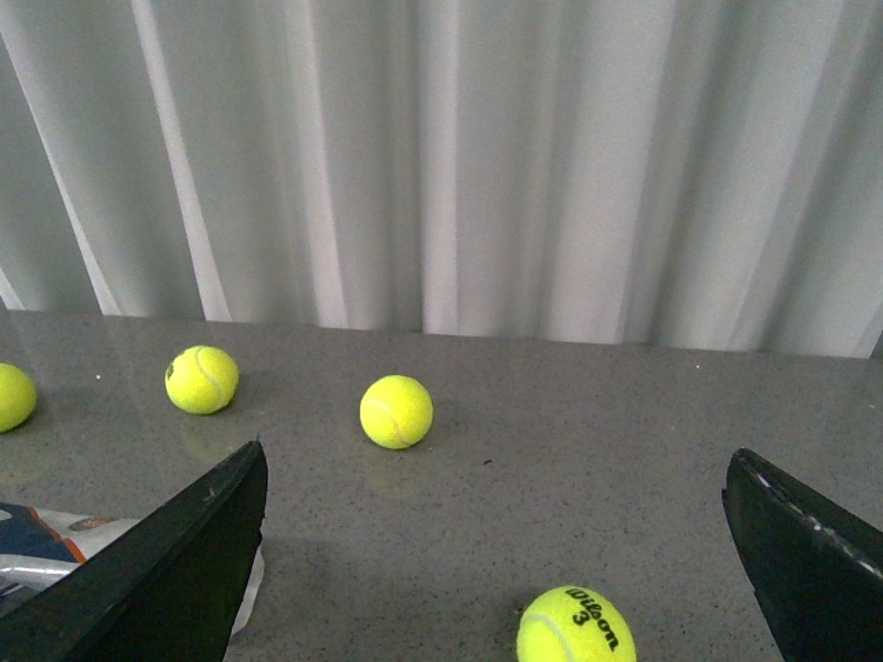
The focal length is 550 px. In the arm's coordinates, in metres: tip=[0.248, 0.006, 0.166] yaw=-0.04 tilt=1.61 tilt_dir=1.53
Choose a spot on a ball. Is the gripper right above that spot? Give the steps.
Ball: at (396, 403)
Where the gripper would land: below the picture
Error right in the picture ≈ -0.056 m
Error up in the picture ≈ 0.333 m
Picture right, in the arm's axes = (cos(yaw), sin(yaw)) = (cos(-0.04), sin(-0.04)) = (0.999, -0.040)
Picture up, in the arm's axes = (-sin(yaw), cos(yaw)) = (0.040, 0.999)
Move = error right * picture right + error up * picture up = -0.056 * (0.999, -0.040) + 0.333 * (0.040, 0.999) = (-0.043, 0.335) m
Goal = tip + move = (0.248, 0.006) + (-0.043, 0.335) = (0.205, 0.341) m
Length of the move = sqrt((-0.043)^2 + 0.335^2) = 0.338 m
Lined up (within 0.02 m)? 0.338 >= 0.02, so no
